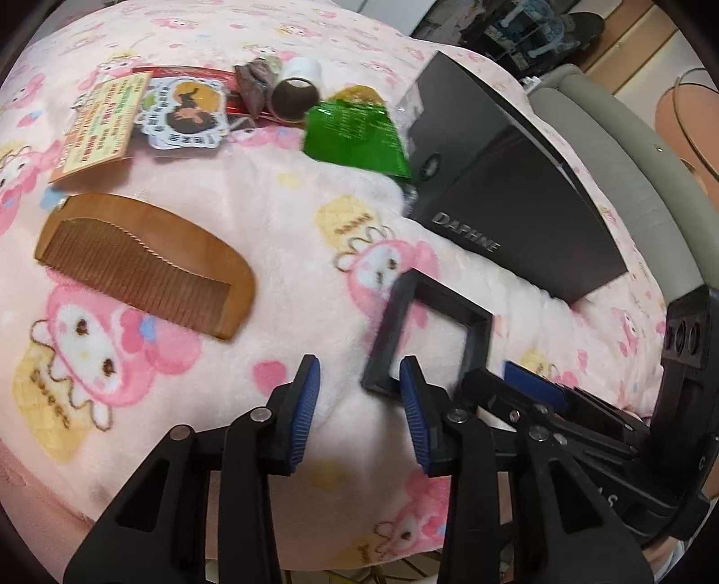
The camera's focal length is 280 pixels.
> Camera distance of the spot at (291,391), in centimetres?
I'd say 9.0 centimetres.
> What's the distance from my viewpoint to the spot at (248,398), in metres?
It's roughly 0.098 metres from the lens.
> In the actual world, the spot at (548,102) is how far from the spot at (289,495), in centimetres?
~160.7 centimetres
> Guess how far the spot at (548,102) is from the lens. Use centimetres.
That's 86.2 centimetres.
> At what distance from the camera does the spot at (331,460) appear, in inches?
That's 4.1 inches.
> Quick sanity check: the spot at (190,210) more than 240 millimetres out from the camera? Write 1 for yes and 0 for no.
0
